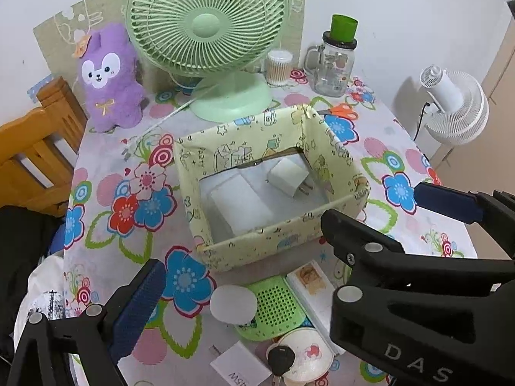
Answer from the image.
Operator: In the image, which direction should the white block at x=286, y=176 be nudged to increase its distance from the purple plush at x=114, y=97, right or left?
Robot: right
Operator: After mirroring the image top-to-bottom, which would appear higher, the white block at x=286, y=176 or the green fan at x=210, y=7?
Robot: the white block
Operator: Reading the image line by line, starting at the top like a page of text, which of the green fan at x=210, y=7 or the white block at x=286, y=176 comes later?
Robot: the white block
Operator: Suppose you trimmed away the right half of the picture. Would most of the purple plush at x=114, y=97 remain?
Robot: yes
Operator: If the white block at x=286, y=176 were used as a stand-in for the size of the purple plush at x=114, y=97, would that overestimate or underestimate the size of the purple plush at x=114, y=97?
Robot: underestimate
